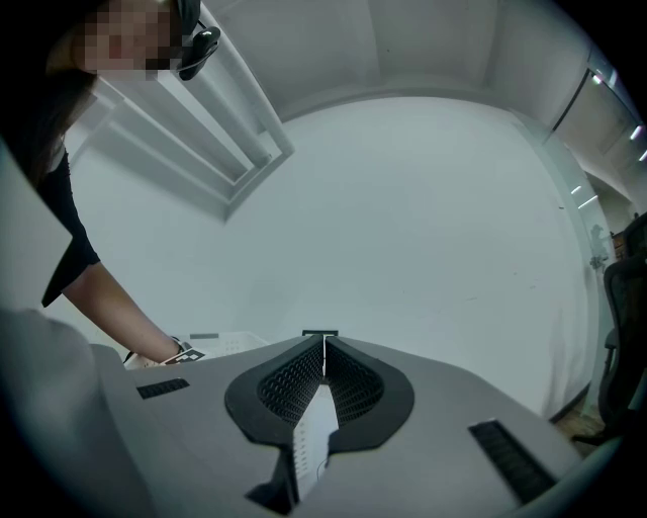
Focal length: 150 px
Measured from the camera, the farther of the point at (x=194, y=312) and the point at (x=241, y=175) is the point at (x=241, y=175).
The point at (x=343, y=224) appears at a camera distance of 67 cm.
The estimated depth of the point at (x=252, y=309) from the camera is 71 cm.
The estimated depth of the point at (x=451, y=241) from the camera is 52 cm.
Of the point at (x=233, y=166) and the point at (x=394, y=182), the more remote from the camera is the point at (x=233, y=166).
